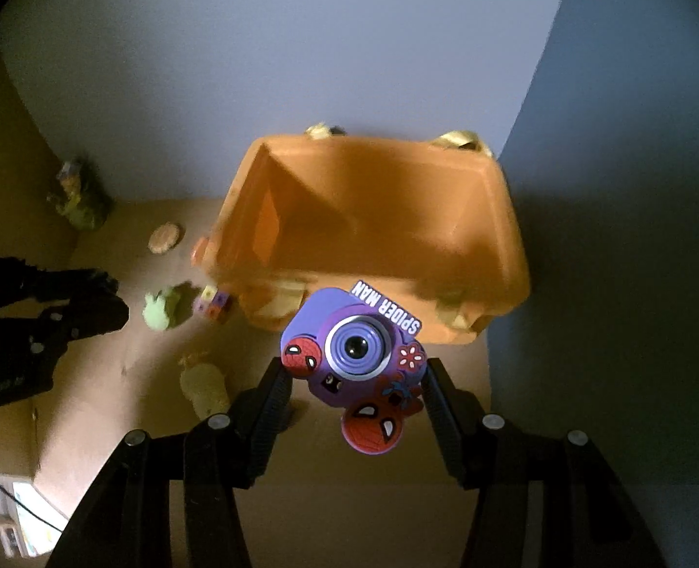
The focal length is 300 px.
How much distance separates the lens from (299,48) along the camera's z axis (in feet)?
0.801

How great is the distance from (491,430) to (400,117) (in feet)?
1.153

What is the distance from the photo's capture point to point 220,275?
24.2 cm

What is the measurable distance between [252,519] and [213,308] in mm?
273

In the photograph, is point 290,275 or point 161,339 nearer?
point 290,275

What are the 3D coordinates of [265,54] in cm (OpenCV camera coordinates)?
(-9.4, -25.4, 24.9)

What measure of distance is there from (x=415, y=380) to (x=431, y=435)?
0.265 metres

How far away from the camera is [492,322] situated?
0.353m

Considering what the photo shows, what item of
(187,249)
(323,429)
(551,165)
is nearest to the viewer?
(551,165)

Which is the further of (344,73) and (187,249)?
(187,249)

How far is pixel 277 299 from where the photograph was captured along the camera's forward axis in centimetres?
26.7

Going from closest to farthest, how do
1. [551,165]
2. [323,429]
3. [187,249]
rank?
1. [551,165]
2. [323,429]
3. [187,249]

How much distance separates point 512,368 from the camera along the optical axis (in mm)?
287

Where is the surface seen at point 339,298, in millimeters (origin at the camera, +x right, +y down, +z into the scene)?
(-4, 6, 117)

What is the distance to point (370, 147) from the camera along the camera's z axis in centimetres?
31.3

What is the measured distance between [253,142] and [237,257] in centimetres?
14.7

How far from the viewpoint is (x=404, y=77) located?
0.271m

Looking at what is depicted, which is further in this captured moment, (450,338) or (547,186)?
(450,338)

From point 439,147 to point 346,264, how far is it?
7.56 inches

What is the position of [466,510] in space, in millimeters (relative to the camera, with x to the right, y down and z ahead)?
(141, 274, 263)

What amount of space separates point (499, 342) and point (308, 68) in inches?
15.44

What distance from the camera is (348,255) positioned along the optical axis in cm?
40.4

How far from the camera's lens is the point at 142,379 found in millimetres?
320
